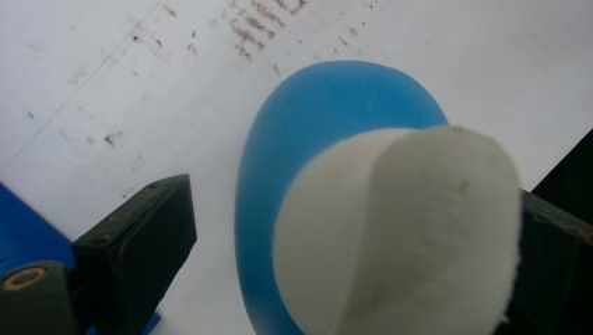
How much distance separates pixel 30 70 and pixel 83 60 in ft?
0.12

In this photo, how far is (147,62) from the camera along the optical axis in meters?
0.22

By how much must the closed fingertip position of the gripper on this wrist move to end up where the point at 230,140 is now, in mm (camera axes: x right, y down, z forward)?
(-59, -28, 109)

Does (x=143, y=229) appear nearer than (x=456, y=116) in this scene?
Yes

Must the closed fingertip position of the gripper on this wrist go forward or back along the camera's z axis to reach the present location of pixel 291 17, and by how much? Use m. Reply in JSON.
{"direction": "forward", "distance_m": 0.107}

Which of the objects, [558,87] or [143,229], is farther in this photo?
[558,87]

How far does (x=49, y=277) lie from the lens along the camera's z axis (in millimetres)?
59

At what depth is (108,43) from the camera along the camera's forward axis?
217 millimetres

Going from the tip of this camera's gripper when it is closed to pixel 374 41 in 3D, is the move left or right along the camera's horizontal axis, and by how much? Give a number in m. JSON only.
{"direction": "right", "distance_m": 0.048}

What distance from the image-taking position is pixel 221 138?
0.22 metres

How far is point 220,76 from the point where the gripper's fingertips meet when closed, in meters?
0.15

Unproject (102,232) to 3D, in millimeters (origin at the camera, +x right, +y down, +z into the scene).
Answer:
(-41, 14, 64)

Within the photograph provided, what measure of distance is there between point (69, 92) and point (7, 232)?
0.10 m

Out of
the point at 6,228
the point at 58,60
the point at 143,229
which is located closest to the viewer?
the point at 143,229

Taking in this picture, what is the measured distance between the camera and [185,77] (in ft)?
0.72

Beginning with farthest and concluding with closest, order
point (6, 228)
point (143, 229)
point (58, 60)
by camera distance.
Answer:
1. point (58, 60)
2. point (6, 228)
3. point (143, 229)

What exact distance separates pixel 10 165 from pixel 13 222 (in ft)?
0.16

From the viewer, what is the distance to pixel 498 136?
23.2 centimetres

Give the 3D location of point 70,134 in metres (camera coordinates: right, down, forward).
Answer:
(-0.165, -0.024, 0.219)

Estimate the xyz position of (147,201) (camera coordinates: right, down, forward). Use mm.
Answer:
(-39, 9, 79)

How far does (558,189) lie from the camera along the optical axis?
31.9 centimetres

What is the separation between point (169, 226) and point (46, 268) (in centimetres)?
2.8

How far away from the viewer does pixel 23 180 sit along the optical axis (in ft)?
0.72

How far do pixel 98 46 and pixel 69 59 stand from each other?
0.075 feet

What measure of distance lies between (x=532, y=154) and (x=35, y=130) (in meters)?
0.37

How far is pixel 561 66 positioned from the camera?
0.23 m

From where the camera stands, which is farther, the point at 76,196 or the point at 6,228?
the point at 76,196
